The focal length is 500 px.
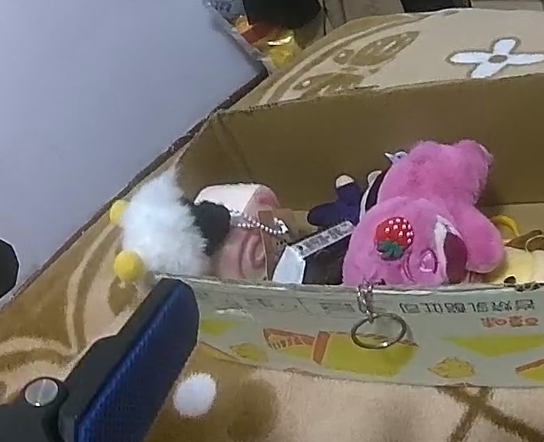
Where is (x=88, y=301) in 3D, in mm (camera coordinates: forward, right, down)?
(471, -183, 82)

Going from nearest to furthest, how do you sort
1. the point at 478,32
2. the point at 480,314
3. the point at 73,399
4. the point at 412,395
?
the point at 73,399 < the point at 480,314 < the point at 412,395 < the point at 478,32

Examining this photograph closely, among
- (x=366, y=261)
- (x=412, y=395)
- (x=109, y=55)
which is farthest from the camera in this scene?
(x=109, y=55)

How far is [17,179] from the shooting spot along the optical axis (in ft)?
3.764

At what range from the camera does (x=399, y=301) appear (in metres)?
0.204

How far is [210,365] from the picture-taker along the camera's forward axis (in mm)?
351

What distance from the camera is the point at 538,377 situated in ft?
0.756

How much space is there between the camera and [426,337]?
22.5 centimetres

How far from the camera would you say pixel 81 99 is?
1194 mm

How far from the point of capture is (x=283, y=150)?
36.7 cm

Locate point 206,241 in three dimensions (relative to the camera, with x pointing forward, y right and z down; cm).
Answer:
(27.5, -3.6, 1.2)

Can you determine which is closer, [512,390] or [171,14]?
[512,390]

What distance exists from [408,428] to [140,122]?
3.969 ft

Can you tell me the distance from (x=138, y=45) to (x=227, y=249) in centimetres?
110.2

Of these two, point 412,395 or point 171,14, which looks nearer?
point 412,395

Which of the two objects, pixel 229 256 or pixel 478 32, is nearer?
pixel 229 256

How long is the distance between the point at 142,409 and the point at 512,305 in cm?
15.2

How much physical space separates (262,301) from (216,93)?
4.205ft

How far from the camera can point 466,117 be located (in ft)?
0.940

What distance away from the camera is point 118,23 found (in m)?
1.184

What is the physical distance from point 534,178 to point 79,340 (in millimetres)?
409

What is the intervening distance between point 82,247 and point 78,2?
0.816 m

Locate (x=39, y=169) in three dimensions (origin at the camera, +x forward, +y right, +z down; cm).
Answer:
(118.1, -59.7, -10.3)
